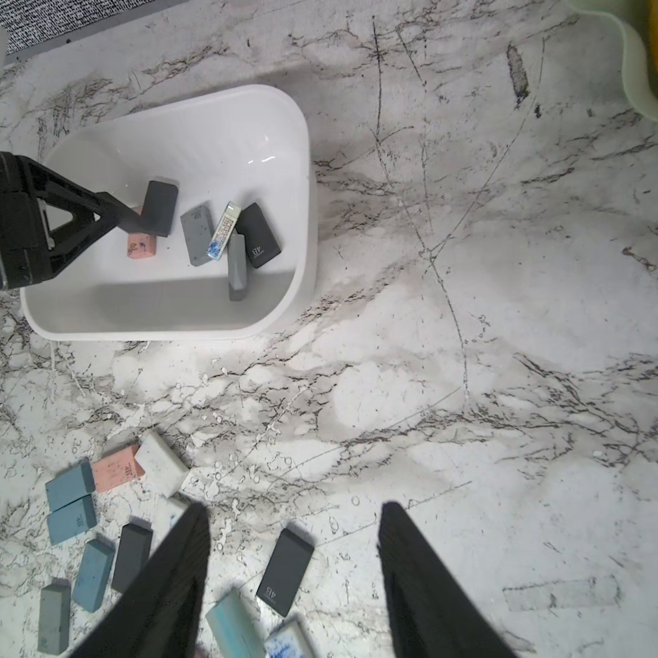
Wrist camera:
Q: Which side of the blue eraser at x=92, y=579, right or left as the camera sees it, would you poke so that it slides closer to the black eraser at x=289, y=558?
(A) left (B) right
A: A
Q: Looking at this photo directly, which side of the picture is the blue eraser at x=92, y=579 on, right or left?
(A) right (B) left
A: B
